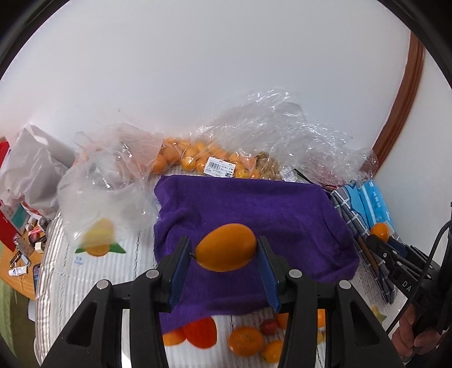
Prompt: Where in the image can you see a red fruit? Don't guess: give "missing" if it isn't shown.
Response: (201, 333)

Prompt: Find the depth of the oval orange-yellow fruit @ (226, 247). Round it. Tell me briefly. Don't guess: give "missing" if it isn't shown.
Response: Roughly 11cm from the viewpoint.

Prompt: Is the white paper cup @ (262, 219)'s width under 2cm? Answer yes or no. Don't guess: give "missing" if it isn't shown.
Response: missing

